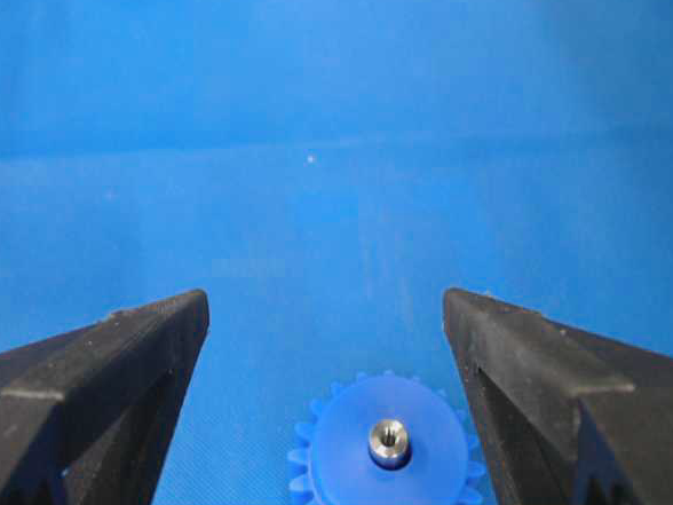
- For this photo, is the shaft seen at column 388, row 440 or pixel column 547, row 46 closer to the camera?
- the shaft seen at column 388, row 440
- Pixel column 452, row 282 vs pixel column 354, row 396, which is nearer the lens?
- pixel column 354, row 396
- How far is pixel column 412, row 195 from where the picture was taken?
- 330 mm
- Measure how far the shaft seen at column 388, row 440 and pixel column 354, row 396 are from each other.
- 19 mm
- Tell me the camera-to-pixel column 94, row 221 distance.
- 318 mm
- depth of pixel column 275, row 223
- 319 mm
